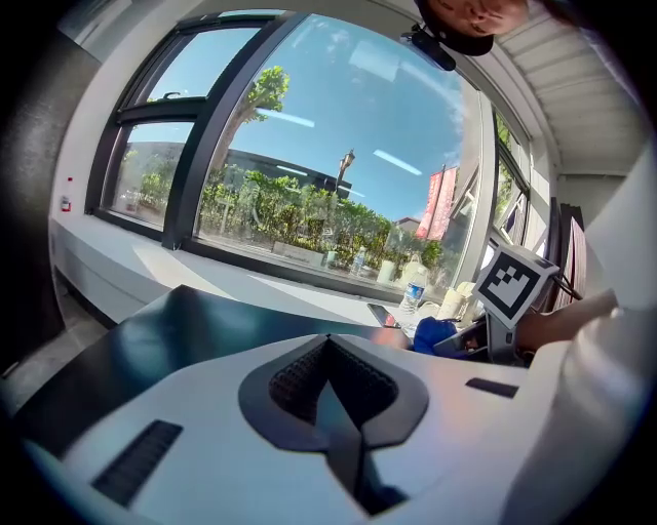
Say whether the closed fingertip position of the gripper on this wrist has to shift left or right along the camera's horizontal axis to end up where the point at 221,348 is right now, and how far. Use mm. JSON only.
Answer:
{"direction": "left", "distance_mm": 123}

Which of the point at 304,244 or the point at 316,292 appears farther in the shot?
the point at 304,244

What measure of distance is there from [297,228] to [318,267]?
8.73 inches

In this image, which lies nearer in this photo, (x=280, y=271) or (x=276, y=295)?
(x=276, y=295)

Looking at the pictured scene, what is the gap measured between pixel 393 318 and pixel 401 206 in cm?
60.3

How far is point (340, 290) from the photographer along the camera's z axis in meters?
0.71

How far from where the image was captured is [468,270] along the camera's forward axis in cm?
86.6

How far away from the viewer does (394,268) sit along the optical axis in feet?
2.89

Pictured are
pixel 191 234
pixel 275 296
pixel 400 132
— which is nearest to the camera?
pixel 275 296

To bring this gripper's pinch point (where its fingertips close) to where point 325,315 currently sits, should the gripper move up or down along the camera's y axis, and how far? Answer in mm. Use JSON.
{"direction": "down", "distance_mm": 120}

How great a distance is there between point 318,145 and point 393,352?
0.83 meters

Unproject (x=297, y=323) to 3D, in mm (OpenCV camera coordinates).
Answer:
(-47, 99, 231)

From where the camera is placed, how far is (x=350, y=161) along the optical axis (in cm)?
69.0

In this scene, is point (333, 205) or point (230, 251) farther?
point (333, 205)

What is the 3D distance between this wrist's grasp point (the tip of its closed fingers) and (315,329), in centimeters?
13.5

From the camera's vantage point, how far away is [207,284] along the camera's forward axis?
39.9 cm

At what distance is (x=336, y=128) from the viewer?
0.63 meters

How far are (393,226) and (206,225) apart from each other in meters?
0.97

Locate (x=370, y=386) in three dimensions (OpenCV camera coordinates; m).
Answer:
(0.021, 0.062, 0.063)

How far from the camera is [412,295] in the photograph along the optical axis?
1.708 ft

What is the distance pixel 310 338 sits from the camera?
9.8cm

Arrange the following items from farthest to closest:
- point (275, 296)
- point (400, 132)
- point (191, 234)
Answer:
1. point (400, 132)
2. point (191, 234)
3. point (275, 296)

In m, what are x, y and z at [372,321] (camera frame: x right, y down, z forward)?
(0.158, 0.216, 0.519)

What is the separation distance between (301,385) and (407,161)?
40.76 inches

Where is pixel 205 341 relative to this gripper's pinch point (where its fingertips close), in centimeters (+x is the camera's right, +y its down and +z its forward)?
(-14.1, 3.6, 2.3)

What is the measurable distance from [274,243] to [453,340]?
2.369ft

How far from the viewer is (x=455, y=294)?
0.56 meters
